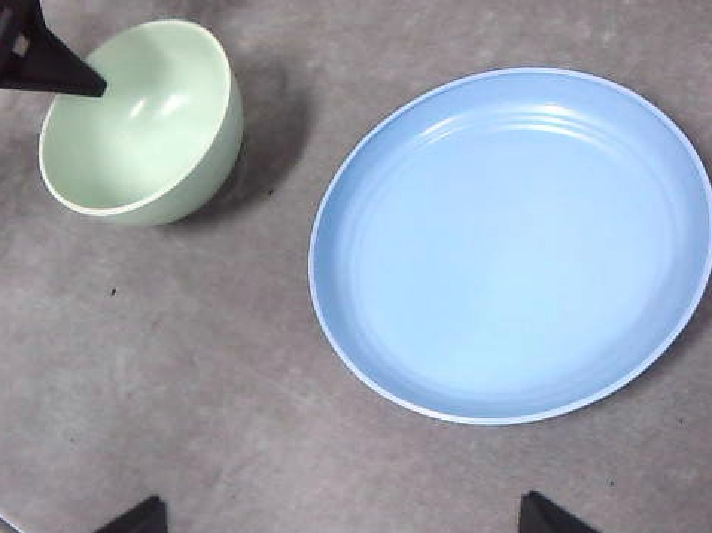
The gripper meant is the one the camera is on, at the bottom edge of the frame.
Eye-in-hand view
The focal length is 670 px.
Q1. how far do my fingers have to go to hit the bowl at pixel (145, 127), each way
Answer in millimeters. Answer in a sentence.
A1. To touch the bowl at pixel (145, 127), the robot must shift its gripper 133 mm left, 51 mm up and 375 mm forward.

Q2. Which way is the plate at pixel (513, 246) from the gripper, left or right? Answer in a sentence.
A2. Aligning the TCP with the plate at pixel (513, 246) requires a shift to the right.

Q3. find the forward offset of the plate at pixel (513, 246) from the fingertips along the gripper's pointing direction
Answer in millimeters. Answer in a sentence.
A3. Measured along the approach axis, the fingertips are short of the plate at pixel (513, 246) by 250 mm.

